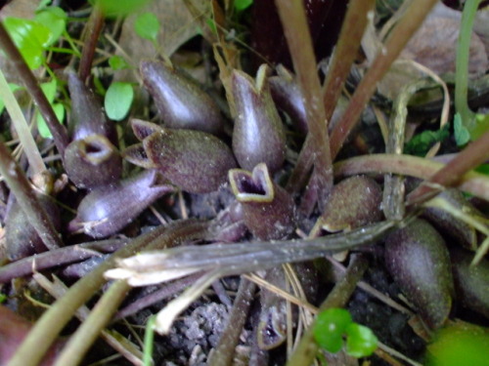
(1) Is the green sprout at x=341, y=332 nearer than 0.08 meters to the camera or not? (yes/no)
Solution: no
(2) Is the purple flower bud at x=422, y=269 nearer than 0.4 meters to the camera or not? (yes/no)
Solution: yes
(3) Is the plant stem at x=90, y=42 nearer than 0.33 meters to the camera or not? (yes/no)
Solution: yes
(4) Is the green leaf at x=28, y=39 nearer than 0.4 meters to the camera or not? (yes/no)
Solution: yes
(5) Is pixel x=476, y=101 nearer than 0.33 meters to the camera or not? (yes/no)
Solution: yes
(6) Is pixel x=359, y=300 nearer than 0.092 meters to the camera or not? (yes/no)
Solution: no
